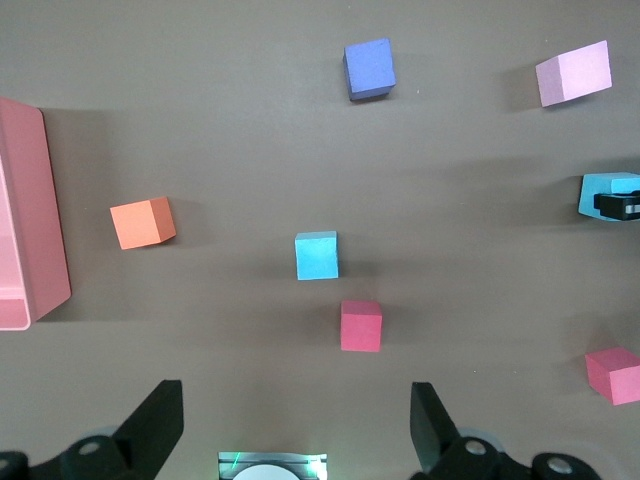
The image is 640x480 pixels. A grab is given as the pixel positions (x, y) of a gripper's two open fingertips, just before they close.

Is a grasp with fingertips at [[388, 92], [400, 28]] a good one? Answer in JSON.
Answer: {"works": false, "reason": "slips"}

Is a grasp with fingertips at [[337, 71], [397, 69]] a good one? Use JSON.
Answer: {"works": true}

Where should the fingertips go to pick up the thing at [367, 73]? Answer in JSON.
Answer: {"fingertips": [[339, 77], [396, 66]]}

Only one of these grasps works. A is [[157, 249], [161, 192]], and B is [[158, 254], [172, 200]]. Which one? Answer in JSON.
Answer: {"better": "A", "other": "slips"}

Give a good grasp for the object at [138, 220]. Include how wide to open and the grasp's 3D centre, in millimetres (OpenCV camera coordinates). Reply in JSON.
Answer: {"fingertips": [[136, 193], [153, 249]], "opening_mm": 88, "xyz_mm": [-267, -33, 580]}

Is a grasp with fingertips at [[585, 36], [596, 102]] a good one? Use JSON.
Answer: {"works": true}

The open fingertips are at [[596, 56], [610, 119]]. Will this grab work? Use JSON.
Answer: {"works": false, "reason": "finger_hits_object"}

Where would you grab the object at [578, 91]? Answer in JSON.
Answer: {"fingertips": [[566, 42], [568, 110]]}

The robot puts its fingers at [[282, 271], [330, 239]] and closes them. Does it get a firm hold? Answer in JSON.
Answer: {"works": false, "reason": "finger_hits_object"}

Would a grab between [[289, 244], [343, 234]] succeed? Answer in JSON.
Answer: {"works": true}

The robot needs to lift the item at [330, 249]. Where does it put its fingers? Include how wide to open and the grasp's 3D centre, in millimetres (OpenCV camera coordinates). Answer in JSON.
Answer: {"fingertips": [[292, 255], [343, 252]], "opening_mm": 77, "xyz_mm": [-8, 15, 581]}

